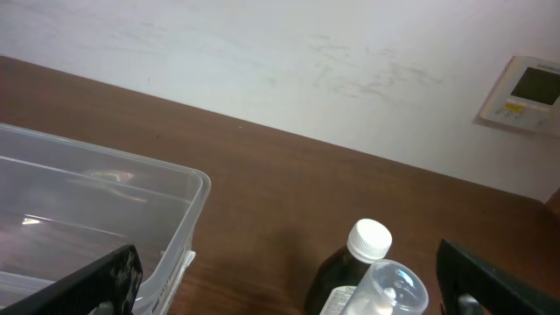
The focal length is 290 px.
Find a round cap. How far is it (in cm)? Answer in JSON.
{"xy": [370, 239], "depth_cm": 21.3}
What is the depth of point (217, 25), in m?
0.556
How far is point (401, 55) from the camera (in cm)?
53.3
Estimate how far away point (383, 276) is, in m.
0.139
